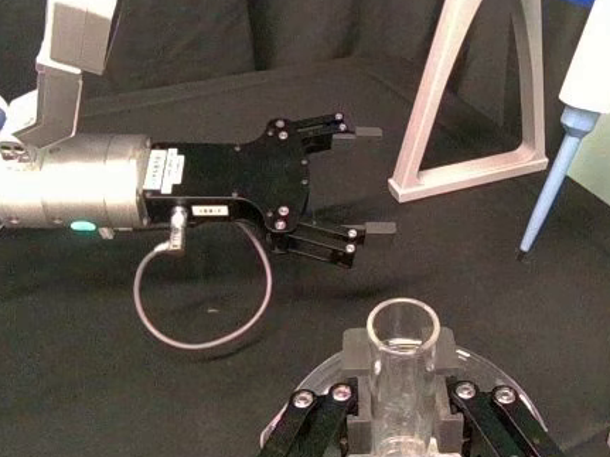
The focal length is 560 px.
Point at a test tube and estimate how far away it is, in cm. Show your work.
Pixel: (402, 326)
Opposite edges: (370, 378), (433, 378)
Size in the image = 433 - 370 = 63 px
True size ~ 1.6 cm
Distance = focal length * true size / size in the image = 560 * 1.6 / 63 = 14.2 cm
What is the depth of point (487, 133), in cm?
61.8
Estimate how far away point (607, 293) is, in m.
0.416
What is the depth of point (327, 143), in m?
0.385
